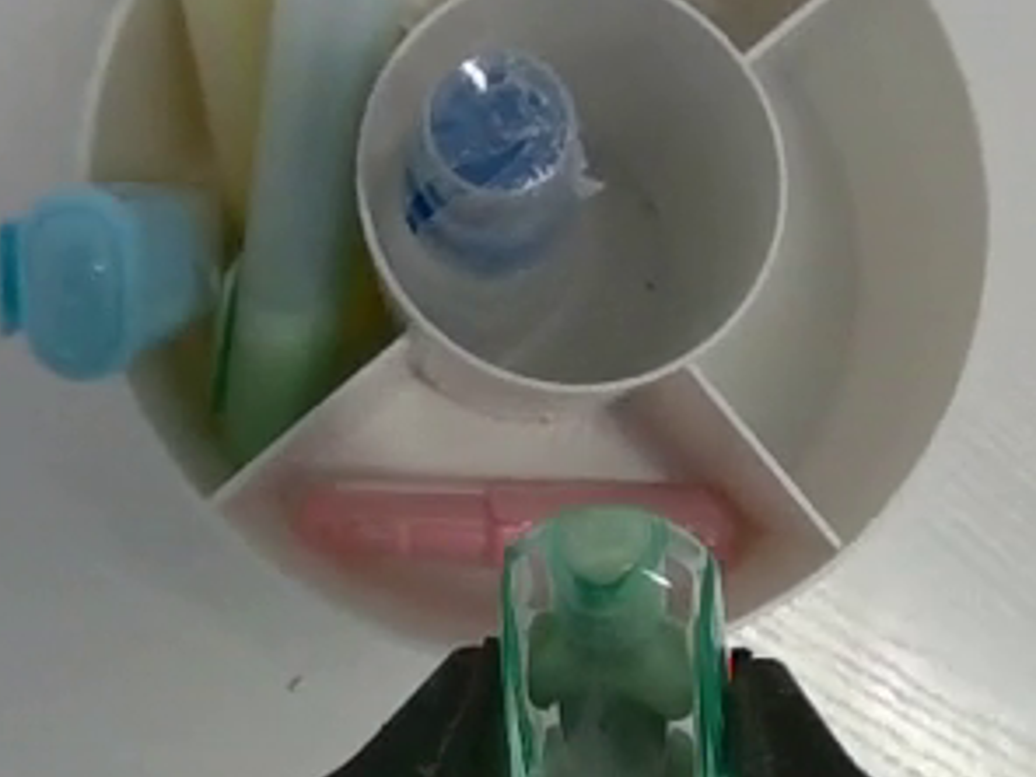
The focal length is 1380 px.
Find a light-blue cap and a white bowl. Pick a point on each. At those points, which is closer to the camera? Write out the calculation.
Light-blue cap: at (82, 285), depth ≈ 16.4 cm
White bowl: at (925, 204), depth ≈ 25.3 cm
Depths: 16.4 < 25.3
Answer: light-blue cap
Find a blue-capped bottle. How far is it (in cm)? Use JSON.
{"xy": [491, 152], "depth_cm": 15.8}
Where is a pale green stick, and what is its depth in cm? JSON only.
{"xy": [306, 169], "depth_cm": 21.0}
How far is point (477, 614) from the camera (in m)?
0.240
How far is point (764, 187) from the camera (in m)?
0.210
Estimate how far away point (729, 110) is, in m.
0.213
